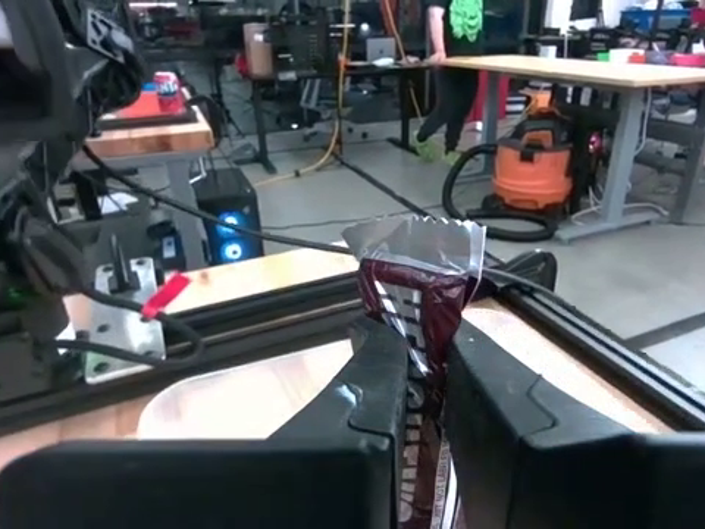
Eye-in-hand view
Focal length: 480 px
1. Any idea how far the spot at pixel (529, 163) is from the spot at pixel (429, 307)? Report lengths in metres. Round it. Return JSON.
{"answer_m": 2.76}
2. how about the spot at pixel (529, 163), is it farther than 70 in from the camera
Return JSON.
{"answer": true}
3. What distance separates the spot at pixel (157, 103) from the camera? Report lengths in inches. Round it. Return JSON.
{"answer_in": 56}
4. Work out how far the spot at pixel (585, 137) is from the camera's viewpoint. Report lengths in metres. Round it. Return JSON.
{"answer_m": 2.62}
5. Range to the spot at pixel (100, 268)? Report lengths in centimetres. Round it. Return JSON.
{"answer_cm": 45}
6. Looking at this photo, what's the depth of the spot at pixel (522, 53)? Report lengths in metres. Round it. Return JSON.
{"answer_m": 3.55}
